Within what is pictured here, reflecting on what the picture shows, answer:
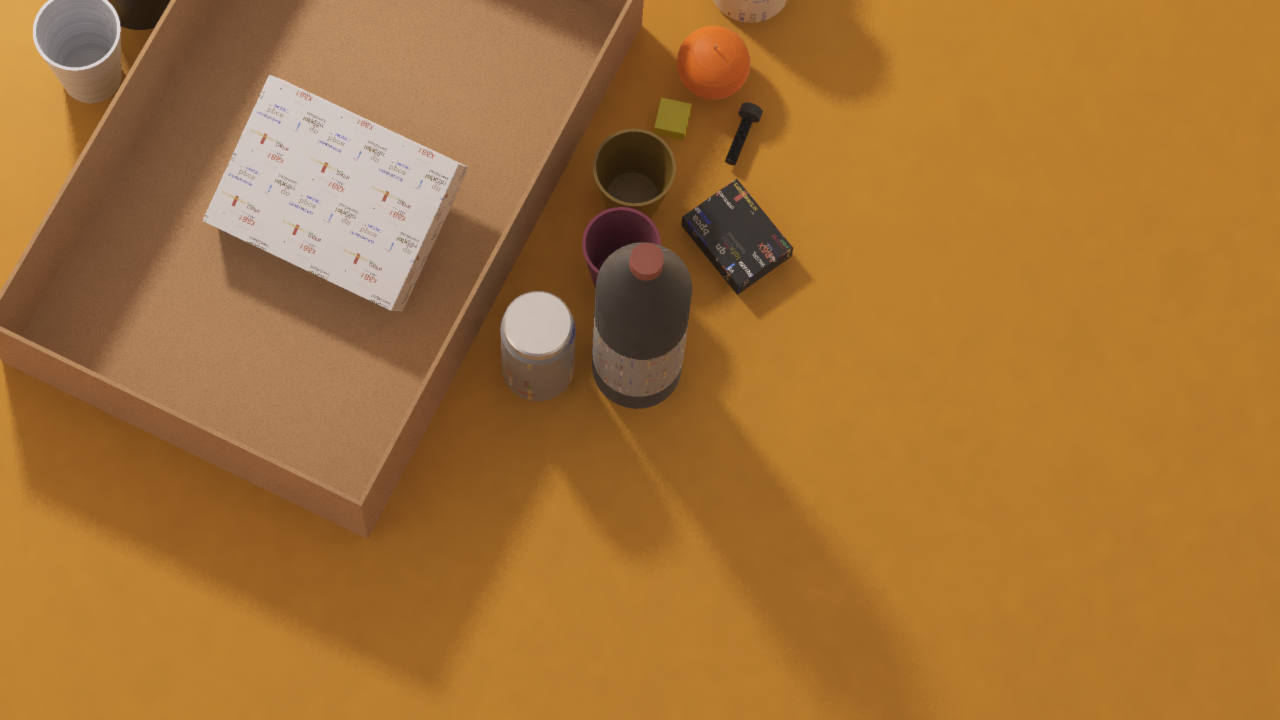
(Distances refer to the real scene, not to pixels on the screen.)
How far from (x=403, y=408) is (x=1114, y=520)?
0.697 metres

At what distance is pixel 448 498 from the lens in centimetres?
314.4

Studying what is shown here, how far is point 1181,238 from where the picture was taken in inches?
127.89

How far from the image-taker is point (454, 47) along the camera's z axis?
328.6 centimetres

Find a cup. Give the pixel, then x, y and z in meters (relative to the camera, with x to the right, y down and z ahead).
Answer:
(81,46), at (-0.559, -0.314, 3.262)

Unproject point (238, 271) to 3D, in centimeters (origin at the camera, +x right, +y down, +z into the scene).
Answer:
(-39.5, -8.7, 320.6)

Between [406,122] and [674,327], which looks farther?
[406,122]

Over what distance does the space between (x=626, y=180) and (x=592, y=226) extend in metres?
0.122

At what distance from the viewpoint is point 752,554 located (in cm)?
313.6

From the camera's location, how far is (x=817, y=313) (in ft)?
10.541

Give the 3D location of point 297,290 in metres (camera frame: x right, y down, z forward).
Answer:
(-0.336, -0.068, 3.201)

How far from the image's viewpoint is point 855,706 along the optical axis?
121.76 inches

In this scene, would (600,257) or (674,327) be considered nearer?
(674,327)

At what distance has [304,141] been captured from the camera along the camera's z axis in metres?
3.153

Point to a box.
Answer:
(737,236)

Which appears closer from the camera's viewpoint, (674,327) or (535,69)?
(674,327)

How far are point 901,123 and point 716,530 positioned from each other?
1.523 feet

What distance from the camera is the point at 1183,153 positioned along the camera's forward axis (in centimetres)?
327.6

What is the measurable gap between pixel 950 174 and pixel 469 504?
0.587 metres
